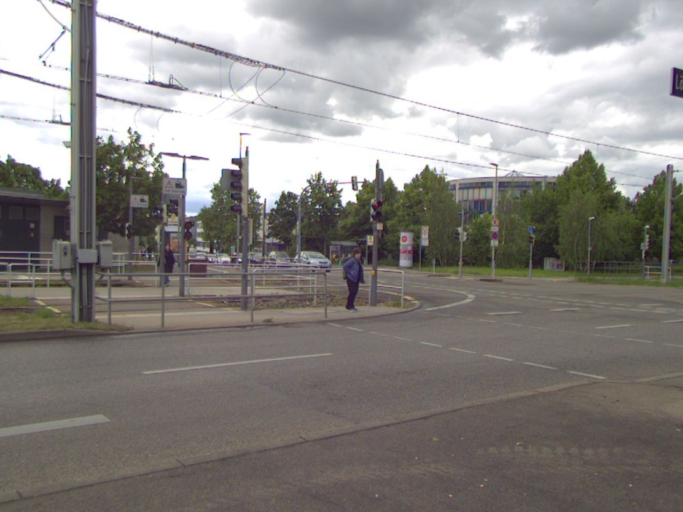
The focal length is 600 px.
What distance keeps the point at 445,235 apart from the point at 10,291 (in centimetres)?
5154

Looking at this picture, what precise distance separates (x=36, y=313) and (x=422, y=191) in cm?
6555

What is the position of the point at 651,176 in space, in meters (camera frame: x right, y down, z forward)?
(34.21, -8.48, 71.56)

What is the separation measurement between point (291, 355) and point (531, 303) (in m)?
12.3

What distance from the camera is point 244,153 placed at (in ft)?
48.7

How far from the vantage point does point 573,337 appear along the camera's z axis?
11321 mm

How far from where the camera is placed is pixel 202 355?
8165 millimetres

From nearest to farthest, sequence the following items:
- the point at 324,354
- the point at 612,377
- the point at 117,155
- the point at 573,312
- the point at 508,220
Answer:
1. the point at 612,377
2. the point at 324,354
3. the point at 573,312
4. the point at 117,155
5. the point at 508,220

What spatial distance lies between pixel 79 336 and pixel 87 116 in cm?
398

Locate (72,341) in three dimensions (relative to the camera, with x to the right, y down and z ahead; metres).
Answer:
(-4.11, 1.25, 8.86)

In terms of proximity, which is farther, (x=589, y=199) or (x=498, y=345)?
(x=589, y=199)

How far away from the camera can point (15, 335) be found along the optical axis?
30.0 ft

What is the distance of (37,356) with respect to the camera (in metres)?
7.60

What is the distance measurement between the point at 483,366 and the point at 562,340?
10.8 ft

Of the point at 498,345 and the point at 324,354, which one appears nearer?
the point at 324,354

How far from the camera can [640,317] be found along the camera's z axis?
1538 cm

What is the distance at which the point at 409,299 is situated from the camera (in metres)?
18.1

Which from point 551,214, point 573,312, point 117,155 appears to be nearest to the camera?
point 573,312

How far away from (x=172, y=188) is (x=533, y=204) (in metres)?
56.8

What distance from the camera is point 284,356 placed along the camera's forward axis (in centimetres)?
822

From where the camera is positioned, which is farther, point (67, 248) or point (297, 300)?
point (297, 300)

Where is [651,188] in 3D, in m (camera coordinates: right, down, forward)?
(34.57, -7.36, 72.32)

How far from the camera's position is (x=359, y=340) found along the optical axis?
393 inches
